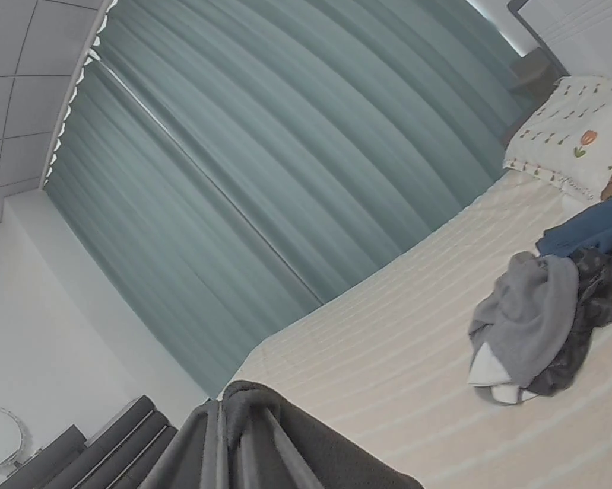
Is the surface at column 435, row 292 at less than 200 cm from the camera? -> yes
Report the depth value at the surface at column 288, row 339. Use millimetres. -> 1516 mm
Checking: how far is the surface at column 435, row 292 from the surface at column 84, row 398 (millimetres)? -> 2842 mm
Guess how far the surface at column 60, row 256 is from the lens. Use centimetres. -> 229.4 cm
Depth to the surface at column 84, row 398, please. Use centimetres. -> 207.2 cm
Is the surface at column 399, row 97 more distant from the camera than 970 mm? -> yes
